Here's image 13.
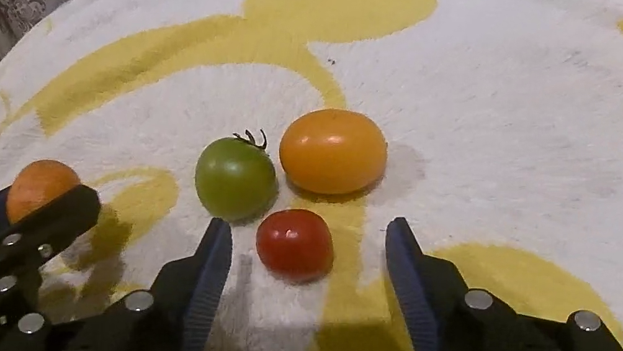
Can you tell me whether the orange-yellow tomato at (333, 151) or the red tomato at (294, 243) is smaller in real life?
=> The red tomato.
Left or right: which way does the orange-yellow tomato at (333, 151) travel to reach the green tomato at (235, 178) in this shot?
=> Left.
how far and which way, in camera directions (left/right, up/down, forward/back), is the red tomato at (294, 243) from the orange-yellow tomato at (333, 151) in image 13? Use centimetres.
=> Left 1.4 cm, then down 3.1 cm, then back 2.1 cm.
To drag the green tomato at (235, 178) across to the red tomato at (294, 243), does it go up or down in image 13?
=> Down.
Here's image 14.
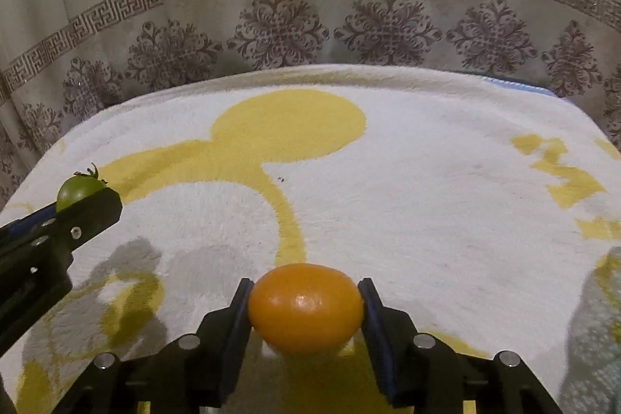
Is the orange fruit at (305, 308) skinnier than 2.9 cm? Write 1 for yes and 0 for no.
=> 0
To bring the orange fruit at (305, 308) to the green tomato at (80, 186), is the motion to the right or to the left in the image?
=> Left.
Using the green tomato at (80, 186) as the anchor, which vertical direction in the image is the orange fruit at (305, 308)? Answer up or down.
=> Down.
